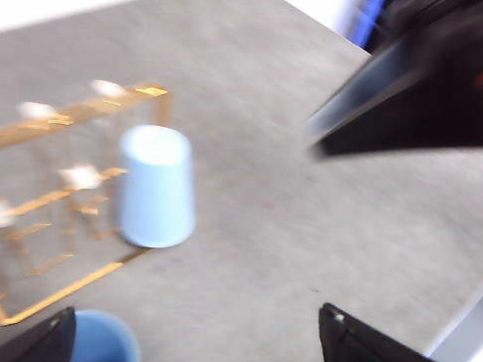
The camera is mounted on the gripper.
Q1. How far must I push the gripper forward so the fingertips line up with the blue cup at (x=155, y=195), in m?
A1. 0.32

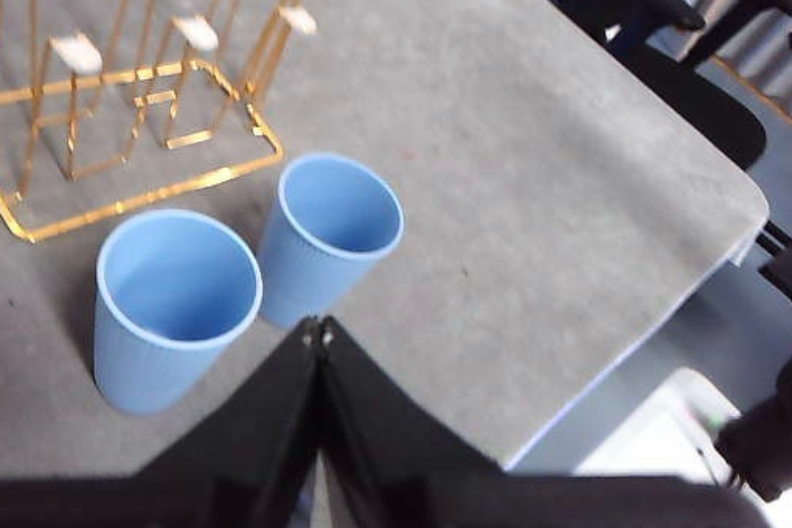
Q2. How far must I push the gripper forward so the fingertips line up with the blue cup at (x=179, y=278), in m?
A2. 0.25

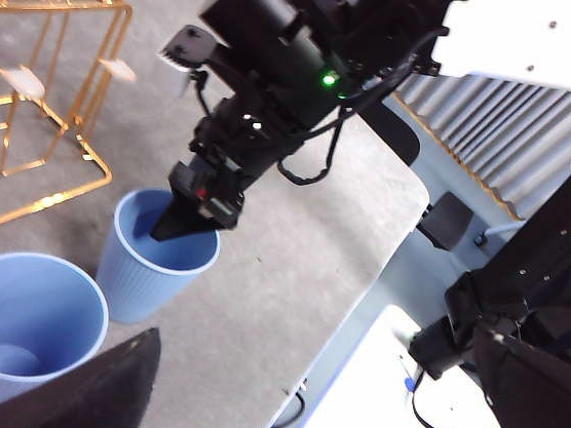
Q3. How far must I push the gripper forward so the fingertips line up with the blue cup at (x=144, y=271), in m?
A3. 0.20

